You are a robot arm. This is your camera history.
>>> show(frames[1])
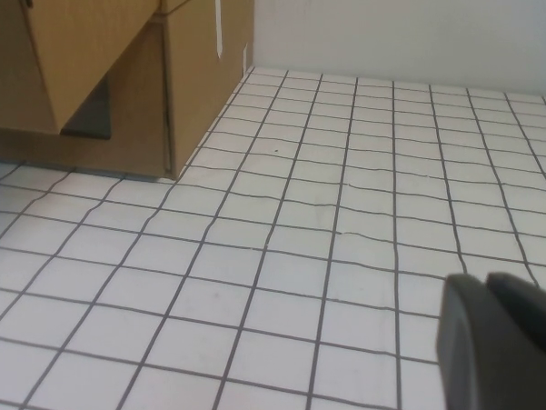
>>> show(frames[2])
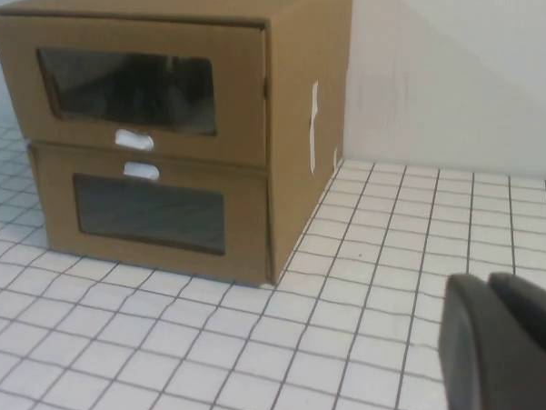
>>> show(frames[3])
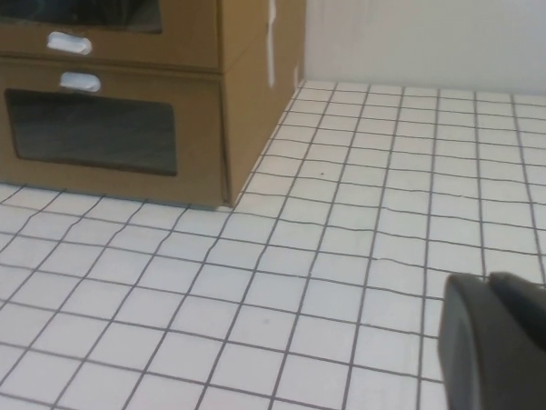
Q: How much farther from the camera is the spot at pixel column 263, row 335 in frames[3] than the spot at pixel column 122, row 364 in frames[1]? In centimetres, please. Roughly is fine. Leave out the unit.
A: 11
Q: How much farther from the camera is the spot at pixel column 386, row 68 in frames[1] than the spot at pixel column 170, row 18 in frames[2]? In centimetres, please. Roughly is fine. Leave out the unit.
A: 27
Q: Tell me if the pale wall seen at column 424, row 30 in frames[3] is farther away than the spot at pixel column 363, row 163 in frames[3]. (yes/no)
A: Yes
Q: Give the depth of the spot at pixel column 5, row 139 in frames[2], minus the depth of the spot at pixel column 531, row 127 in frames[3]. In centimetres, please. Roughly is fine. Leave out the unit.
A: 30
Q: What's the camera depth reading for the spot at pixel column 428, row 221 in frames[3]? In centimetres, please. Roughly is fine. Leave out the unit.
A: 53
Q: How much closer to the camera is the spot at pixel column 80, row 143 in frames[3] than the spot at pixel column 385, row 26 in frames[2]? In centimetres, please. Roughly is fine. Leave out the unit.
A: 21
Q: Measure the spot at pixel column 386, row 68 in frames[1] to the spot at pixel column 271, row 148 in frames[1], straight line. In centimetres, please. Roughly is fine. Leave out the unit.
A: 28
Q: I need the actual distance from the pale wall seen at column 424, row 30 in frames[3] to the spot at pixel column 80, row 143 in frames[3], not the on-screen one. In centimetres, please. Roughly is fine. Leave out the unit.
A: 47
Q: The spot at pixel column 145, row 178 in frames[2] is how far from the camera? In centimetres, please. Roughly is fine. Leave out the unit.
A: 56
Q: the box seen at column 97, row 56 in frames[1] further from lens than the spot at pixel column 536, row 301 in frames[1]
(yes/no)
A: Yes
